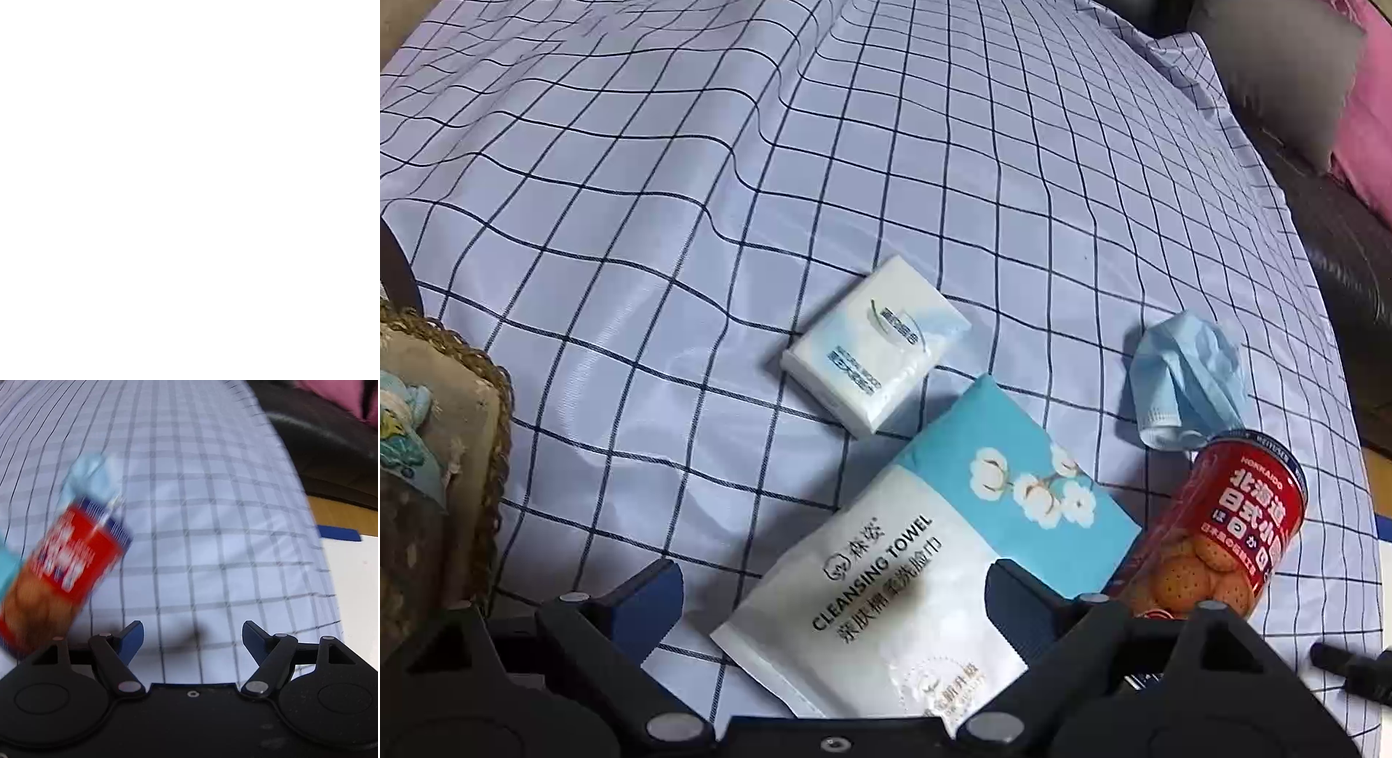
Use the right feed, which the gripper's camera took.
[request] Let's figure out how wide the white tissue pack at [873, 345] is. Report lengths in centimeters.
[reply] 5.0 centimetres
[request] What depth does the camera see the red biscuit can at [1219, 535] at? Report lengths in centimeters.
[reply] 19.2 centimetres
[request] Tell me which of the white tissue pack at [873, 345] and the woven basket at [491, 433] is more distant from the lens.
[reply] the white tissue pack
